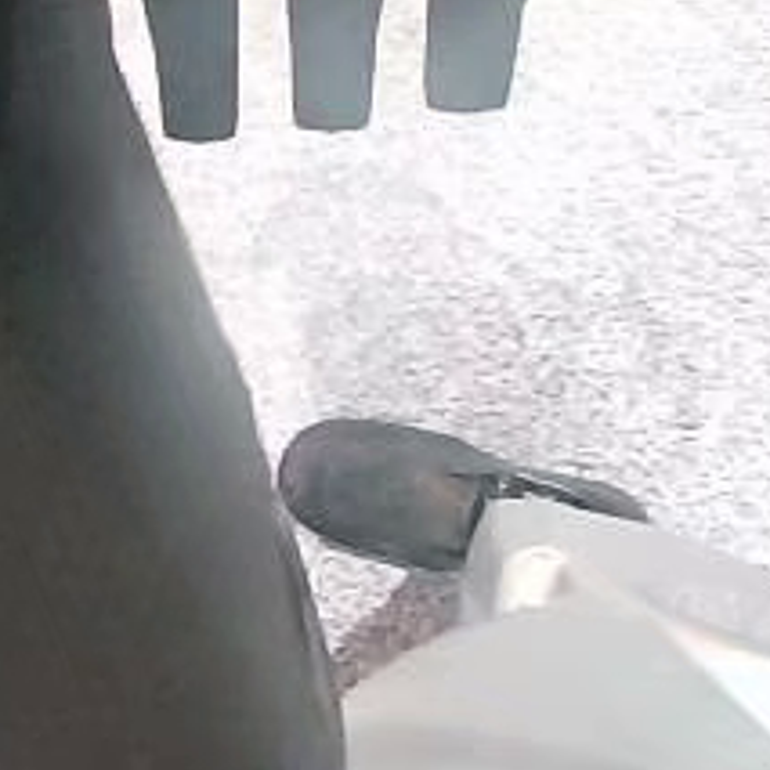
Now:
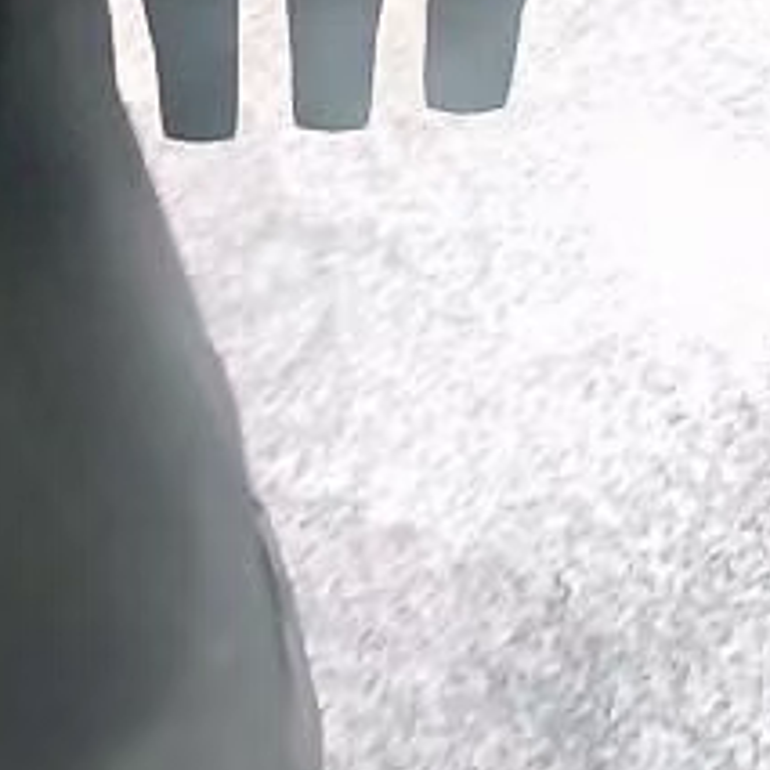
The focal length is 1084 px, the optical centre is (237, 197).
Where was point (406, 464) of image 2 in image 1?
[724, 388]
